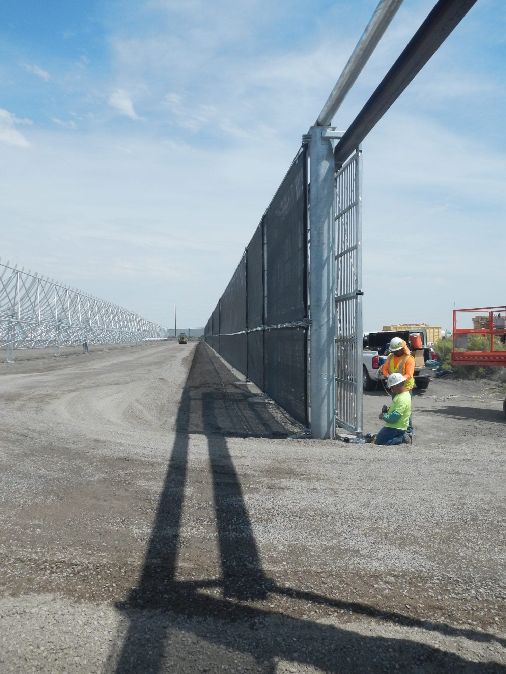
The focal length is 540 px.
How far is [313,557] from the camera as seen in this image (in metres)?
3.57

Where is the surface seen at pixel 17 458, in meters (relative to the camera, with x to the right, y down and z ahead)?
(-2.73, 1.40, 6.27)

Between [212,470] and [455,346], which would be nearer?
[212,470]

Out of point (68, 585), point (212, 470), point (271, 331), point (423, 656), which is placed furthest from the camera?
point (271, 331)

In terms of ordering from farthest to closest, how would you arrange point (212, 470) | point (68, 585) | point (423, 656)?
1. point (212, 470)
2. point (68, 585)
3. point (423, 656)

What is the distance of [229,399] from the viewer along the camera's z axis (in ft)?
41.3

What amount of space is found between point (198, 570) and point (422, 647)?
1.40 meters

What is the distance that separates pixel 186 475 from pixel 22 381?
13.3 metres

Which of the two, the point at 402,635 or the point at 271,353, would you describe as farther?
the point at 271,353

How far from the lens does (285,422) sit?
949cm

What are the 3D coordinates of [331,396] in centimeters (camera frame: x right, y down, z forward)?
(113, 85, 778)

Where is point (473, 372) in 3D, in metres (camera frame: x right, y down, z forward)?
(8.23, 1.31, 20.23)

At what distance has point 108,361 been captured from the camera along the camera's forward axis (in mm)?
32886

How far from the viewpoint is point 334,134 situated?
7.58 m

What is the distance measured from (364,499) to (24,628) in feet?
9.42

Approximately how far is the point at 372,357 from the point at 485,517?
40.5 ft

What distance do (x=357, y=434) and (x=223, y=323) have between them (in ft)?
77.2

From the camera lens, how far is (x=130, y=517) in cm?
431

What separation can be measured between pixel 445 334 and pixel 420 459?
29.1 meters

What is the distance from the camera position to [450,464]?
591cm

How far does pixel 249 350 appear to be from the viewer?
16.0 m

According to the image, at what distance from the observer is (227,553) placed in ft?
11.9

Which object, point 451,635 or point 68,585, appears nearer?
point 451,635
